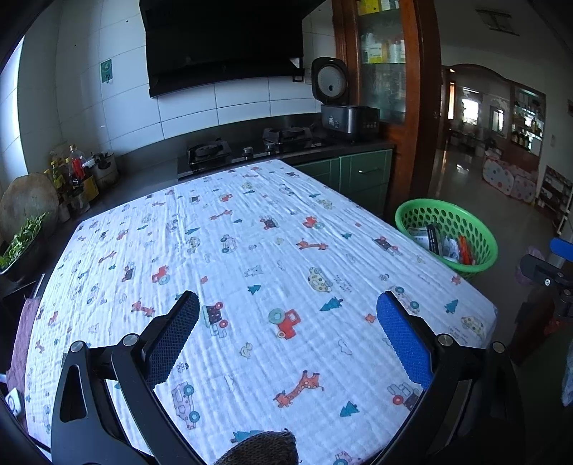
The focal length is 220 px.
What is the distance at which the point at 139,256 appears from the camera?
0.359 m

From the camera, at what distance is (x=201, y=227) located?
426 mm

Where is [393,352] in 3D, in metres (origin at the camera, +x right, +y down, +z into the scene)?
(0.115, 0.133, 0.195)

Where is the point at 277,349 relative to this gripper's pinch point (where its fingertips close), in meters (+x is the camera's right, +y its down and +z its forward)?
(-0.012, 0.094, 0.084)

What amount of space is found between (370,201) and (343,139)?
38.5 cm

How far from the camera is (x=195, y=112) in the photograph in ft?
3.363

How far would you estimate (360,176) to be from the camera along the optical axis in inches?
42.37

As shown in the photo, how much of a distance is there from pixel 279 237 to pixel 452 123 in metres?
6.335

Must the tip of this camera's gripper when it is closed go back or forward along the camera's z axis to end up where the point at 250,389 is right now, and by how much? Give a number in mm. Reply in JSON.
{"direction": "forward", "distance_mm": 45}

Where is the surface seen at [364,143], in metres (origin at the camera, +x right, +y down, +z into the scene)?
(0.391, -0.454, 1.033)

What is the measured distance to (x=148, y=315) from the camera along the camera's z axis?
0.250m

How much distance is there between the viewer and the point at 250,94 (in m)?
1.104

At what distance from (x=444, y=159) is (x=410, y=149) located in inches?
139.15

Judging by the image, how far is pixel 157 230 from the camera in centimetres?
43.4

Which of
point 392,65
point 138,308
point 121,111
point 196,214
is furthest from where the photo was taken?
point 392,65

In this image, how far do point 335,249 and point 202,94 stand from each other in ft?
3.775

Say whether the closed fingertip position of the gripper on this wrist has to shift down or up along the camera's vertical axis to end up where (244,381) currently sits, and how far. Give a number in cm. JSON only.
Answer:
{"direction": "down", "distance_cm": 11.8}

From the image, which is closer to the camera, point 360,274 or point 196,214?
point 360,274

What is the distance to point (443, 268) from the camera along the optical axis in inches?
11.19

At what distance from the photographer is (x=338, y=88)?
1116 millimetres

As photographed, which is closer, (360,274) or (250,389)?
(250,389)

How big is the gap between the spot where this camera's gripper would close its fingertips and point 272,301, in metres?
0.153

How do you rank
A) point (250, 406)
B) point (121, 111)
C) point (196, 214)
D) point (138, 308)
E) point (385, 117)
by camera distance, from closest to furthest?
point (250, 406) < point (138, 308) < point (196, 214) < point (121, 111) < point (385, 117)

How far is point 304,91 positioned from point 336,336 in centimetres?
143.9

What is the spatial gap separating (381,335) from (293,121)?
136.3 cm

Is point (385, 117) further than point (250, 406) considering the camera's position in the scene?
Yes

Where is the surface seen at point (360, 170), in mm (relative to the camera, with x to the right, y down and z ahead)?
(366, -307, 1055)
